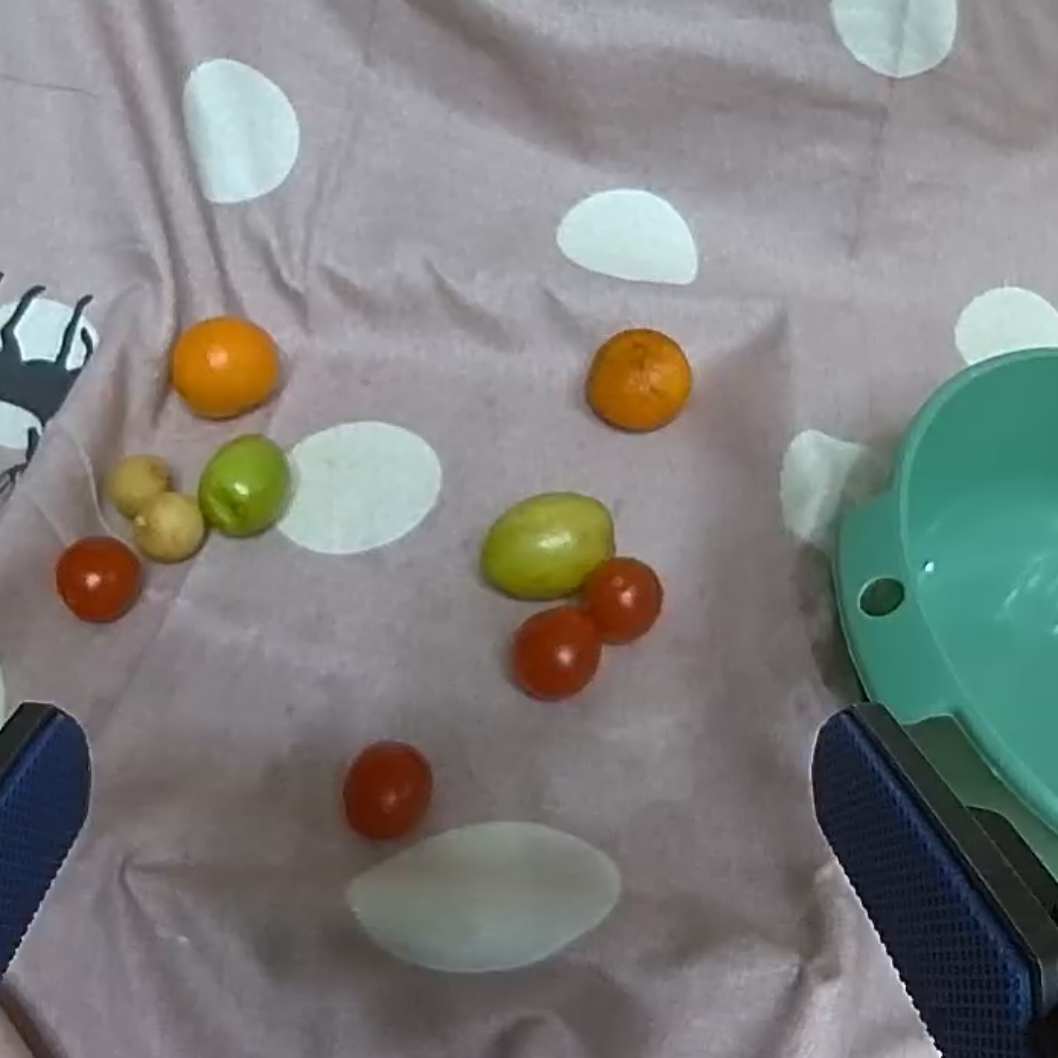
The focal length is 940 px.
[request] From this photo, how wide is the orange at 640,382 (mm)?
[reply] I'd say 39 mm.
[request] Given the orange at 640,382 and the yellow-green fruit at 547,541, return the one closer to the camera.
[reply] That would be the yellow-green fruit.
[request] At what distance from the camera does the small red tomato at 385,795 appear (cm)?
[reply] About 24.6 cm from the camera.
